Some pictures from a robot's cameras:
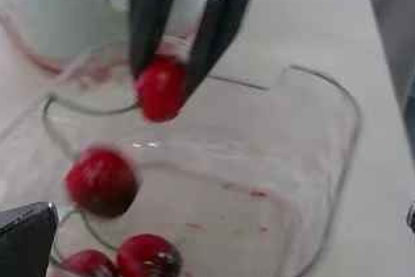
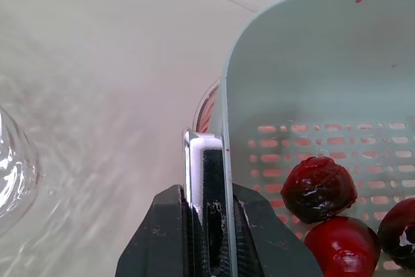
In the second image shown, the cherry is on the right.
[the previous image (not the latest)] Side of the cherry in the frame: left.
